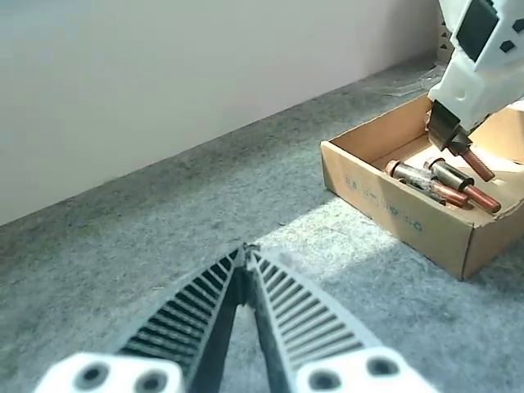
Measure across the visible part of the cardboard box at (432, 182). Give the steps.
True span ≈ 16.0 cm
Edges: (356, 128), (513, 240)
Apparent span = sqrt((513 - 356)^2 + (240 - 128)^2) = 193 px
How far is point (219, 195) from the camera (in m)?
0.394
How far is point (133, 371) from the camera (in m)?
0.072
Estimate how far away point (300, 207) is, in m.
0.351
